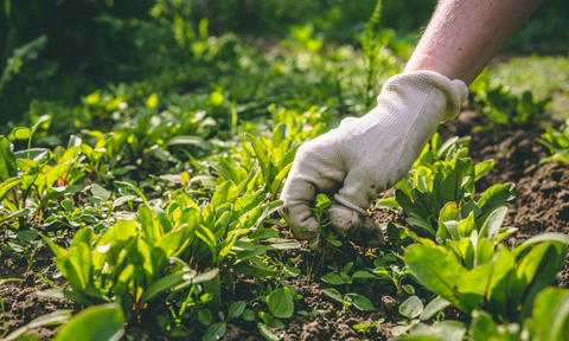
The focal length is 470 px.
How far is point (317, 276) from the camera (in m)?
0.430
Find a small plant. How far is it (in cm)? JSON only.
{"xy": [345, 276], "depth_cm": 41.5}
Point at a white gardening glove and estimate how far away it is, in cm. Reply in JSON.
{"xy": [369, 154], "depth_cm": 42.9}
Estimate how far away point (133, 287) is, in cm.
34.7
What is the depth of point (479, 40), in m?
0.435
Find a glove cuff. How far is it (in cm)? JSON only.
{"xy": [430, 88], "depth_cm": 44.1}
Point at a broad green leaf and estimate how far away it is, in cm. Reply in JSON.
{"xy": [537, 272], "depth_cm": 32.3}
